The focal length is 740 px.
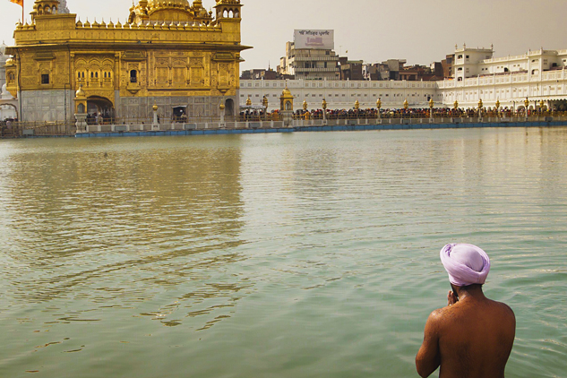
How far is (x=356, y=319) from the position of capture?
18.6 feet

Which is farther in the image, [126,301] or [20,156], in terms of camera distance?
[20,156]

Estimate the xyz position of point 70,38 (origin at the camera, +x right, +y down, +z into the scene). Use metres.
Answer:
(-16.48, -11.60, 57.58)

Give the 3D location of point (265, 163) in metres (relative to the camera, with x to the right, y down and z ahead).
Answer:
(-0.53, -0.76, 22.17)

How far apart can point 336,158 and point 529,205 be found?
12.6 metres

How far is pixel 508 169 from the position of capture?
17731mm

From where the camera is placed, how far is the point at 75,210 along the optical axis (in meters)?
12.2

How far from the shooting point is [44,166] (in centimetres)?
2298

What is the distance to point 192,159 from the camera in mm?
24149

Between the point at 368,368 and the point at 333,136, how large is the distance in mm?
43365

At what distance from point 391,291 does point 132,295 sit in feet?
7.47

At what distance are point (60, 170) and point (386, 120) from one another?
147 feet

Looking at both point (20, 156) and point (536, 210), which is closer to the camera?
point (536, 210)

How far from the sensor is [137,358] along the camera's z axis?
489cm

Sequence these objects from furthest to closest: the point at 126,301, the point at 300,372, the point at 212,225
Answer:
1. the point at 212,225
2. the point at 126,301
3. the point at 300,372

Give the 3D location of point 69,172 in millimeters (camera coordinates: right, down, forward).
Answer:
(-5839, -452, 20255)

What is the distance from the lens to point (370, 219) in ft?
34.0

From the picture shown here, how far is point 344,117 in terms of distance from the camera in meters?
62.7

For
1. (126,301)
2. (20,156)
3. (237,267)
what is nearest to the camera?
(126,301)

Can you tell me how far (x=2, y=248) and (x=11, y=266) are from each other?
1.17 meters

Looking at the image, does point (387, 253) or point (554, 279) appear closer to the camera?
point (554, 279)

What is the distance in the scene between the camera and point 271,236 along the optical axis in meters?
9.22

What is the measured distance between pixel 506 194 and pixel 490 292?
6.82m
